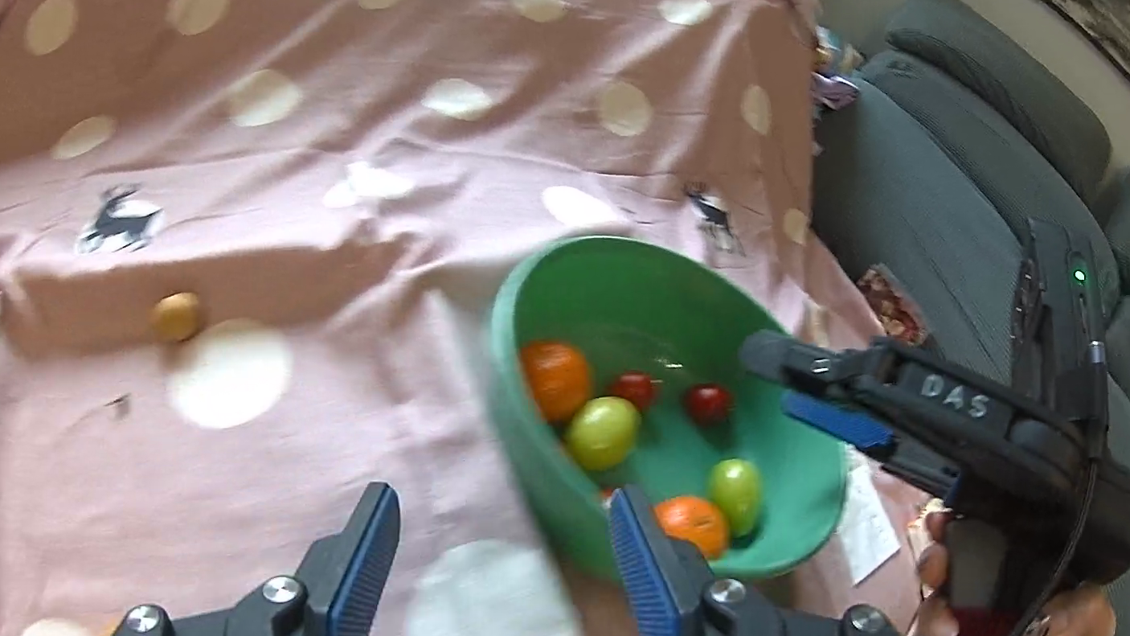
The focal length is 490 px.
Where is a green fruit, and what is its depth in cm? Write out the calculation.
Location: (604, 428)
Endpoints: (577, 412), (628, 452)
Size in pixels = √((628 - 577)² + (452 - 412)²) = 65 px
Physical size ≈ 3.3 cm
Depth = focal length · physical size / size in pixels = 490 · 3.3 / 65 = 24.9 cm
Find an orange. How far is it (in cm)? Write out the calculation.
Location: (559, 380)
Endpoints: (542, 342), (576, 412)
Size in pixels = √((576 - 542)² + (412 - 342)²) = 78 px
Physical size ≈ 4.0 cm
Depth = focal length · physical size / size in pixels = 490 · 4.0 / 78 = 25.1 cm
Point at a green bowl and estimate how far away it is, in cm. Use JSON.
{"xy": [636, 305], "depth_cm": 29.8}
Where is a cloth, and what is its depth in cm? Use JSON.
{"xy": [328, 133], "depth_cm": 37.1}
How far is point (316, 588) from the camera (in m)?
0.077
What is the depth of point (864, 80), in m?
0.652
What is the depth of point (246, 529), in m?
0.185
